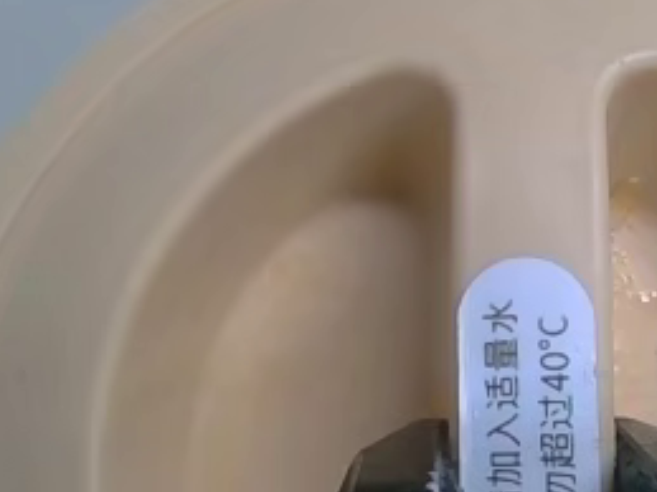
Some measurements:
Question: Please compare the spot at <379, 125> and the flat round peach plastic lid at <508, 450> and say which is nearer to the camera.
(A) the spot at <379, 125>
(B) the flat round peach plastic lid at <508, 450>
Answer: (B) the flat round peach plastic lid at <508, 450>

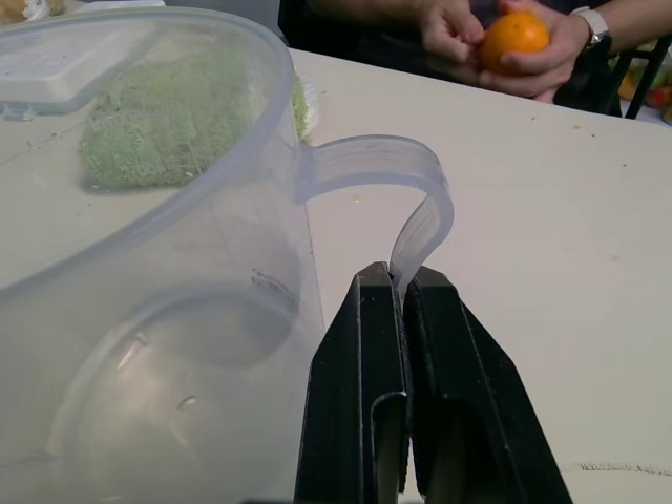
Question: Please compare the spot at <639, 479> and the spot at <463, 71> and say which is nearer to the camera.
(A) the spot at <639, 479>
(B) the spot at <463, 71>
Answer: (A) the spot at <639, 479>

